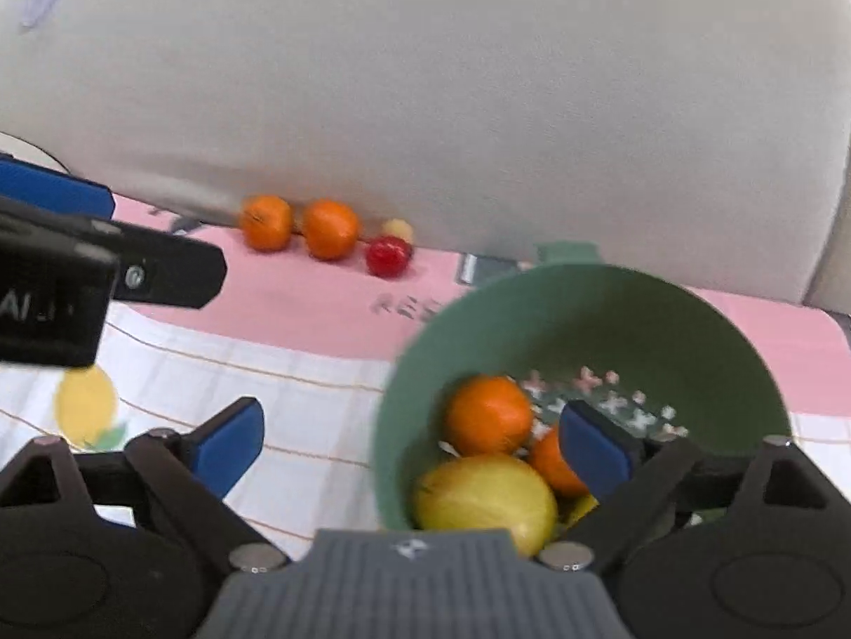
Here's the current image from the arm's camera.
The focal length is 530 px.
How wide does the hand have to open to take the red fruit located at (387, 253)?
A: 0.033 metres
B: 0.057 metres
Answer: A
Of the green bowl located at (570, 313) and the red fruit located at (387, 253), which lies nearer to the camera?
A: the green bowl
B: the red fruit
Answer: A
